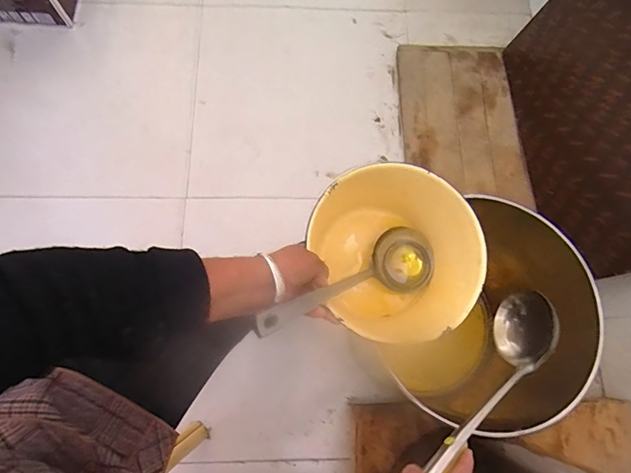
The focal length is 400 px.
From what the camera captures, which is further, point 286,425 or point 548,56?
point 548,56

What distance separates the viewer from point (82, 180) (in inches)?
39.89

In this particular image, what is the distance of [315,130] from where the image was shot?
1.077 meters

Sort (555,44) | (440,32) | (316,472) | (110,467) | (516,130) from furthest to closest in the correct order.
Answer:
(440,32) > (516,130) > (555,44) > (316,472) > (110,467)

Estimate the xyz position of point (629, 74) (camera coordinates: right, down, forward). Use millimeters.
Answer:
(583, -301, 751)

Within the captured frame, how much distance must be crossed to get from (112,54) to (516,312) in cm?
119.9

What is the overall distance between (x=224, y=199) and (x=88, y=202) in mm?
329

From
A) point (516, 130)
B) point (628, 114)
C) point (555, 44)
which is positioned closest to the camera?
point (628, 114)

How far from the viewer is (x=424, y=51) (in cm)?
114.8

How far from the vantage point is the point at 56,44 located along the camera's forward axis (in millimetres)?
1118

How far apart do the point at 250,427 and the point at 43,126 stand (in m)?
0.919

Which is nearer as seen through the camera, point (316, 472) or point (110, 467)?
point (110, 467)

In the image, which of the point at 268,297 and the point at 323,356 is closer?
the point at 268,297

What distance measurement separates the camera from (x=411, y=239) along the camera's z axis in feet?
1.854

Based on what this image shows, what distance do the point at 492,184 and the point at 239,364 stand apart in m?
0.757

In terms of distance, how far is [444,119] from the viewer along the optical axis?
1068mm

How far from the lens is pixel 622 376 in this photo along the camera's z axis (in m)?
0.838

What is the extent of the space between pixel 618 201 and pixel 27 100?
140.7 cm

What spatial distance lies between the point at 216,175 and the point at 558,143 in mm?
811

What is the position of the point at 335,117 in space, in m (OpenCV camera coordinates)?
(0.055, -0.320, 1.087)

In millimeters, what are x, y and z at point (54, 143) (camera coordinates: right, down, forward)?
(-665, -236, 1030)

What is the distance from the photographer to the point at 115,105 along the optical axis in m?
1.080

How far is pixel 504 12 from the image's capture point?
1204mm
